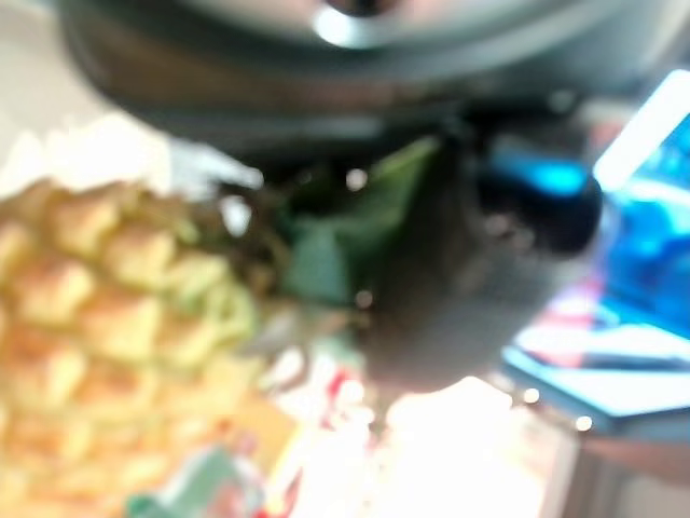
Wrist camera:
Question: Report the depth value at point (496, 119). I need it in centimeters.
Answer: roughly 6.3 cm

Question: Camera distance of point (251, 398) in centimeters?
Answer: roughly 10.1 cm

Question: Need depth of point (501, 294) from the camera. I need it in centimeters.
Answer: roughly 6.8 cm

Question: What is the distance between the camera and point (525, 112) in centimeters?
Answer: roughly 6.3 cm

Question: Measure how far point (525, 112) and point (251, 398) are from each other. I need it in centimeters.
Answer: roughly 10.3 cm

